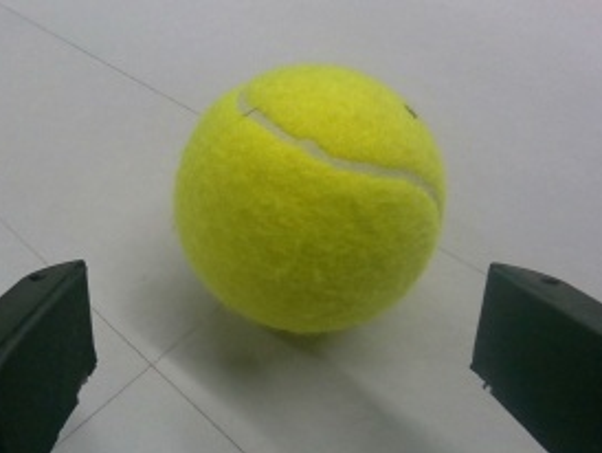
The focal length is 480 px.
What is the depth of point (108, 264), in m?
0.15
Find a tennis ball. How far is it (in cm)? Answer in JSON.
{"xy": [313, 185], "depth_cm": 9.3}
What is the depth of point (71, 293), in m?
0.09
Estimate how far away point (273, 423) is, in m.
0.12
